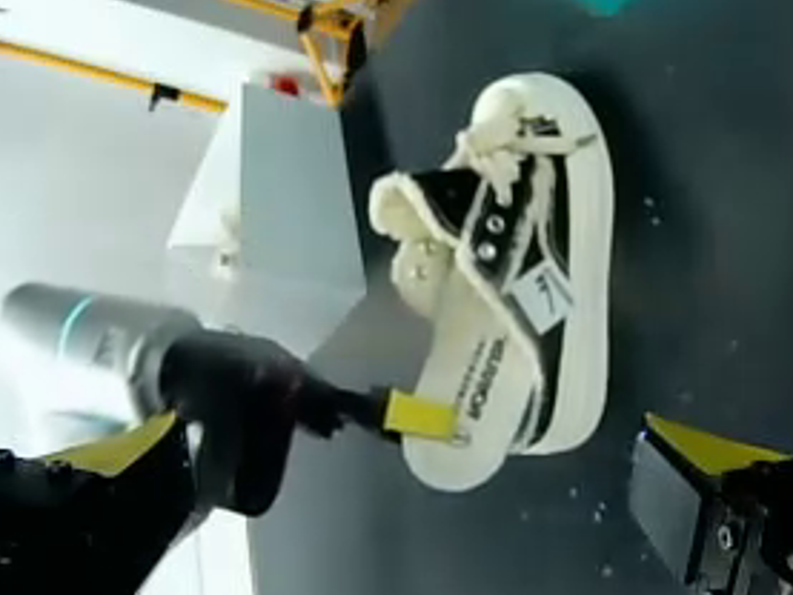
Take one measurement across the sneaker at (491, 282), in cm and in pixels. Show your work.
Real size ~ 13.2 cm
Edge pixels: (402, 295), (609, 265)
Apparent size = sqrt((609 - 402)**2 + (295 - 265)**2) = 209 px
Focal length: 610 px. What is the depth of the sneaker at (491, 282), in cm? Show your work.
Distance = focal length * real size / apparent size = 610 * 13.2 / 209 = 38.5 cm
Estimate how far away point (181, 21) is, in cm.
219.5
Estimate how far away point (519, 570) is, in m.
0.36
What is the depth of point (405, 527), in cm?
48.5
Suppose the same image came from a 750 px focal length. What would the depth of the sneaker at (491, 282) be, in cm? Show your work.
Distance = focal length * real size / apparent size = 750 * 13.2 / 209 = 47.4 cm
